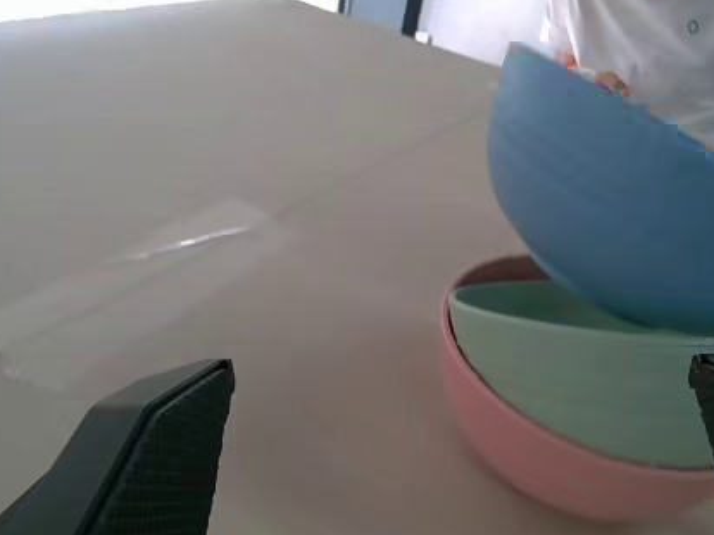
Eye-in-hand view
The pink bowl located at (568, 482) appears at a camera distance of 21.1 centimetres.
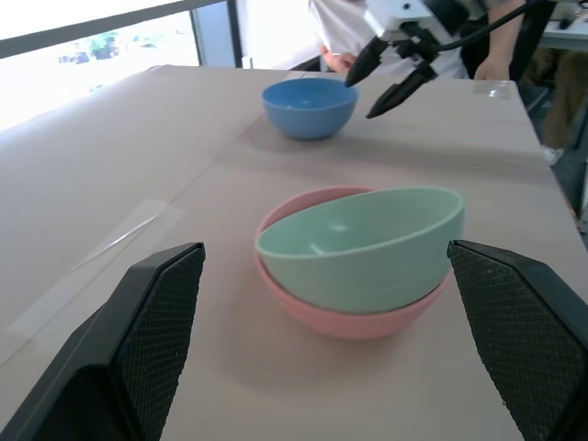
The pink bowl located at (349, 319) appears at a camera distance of 20.2 centimetres.
